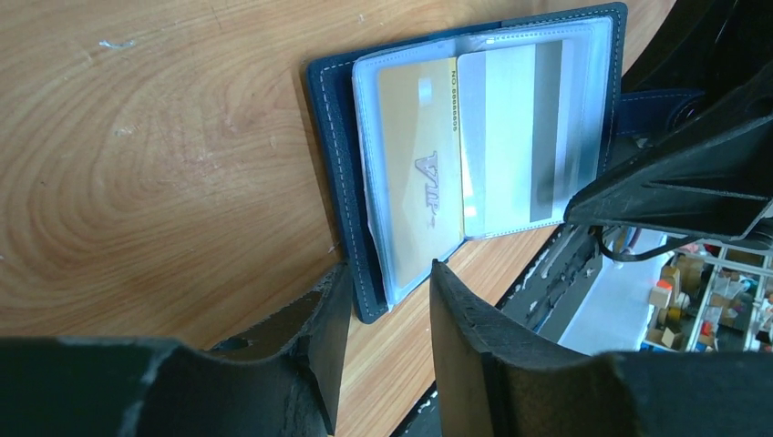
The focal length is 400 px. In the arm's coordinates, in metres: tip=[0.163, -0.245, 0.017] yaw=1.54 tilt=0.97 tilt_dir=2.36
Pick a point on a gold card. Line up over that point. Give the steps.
Gold card: pixel (414, 174)
Spot straight below the gripper: (382, 265)
Gap right in the image: about 0.016 m
Gap up in the image: about 0.035 m
Image right, in the arm's axes = (cos(yaw), sin(yaw)) = (cos(1.54), sin(1.54)) = (0.031, 1.000)
Image up, in the arm's axes = (-sin(yaw), cos(yaw)) = (-1.000, 0.031)
Move = gap right * image right + gap up * image up = 0.016 * (0.031, 1.000) + 0.035 * (-1.000, 0.031) = (-0.035, 0.017) m
New position = tip + move = (0.163, -0.245) + (-0.035, 0.017) = (0.128, -0.228) m
Distance to move = sqrt((-0.035)^2 + 0.017^2) = 0.039 m
Lined up already (within 0.02 m)? 0.039 >= 0.02, so no
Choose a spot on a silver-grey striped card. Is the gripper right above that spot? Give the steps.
Silver-grey striped card: pixel (510, 137)
Spot straight below the gripper: (382, 265)
Gap right in the image: about 0.069 m
Gap up in the image: about 0.049 m
Image right, in the arm's axes = (cos(yaw), sin(yaw)) = (cos(1.54), sin(1.54)) = (0.031, 1.000)
Image up, in the arm's axes = (-sin(yaw), cos(yaw)) = (-1.000, 0.031)
Move = gap right * image right + gap up * image up = 0.069 * (0.031, 1.000) + 0.049 * (-1.000, 0.031) = (-0.047, 0.071) m
New position = tip + move = (0.163, -0.245) + (-0.047, 0.071) = (0.116, -0.174) m
Distance to move = sqrt((-0.047)^2 + 0.071^2) = 0.085 m
Lined up (within 0.02 m)? 0.085 >= 0.02, so no
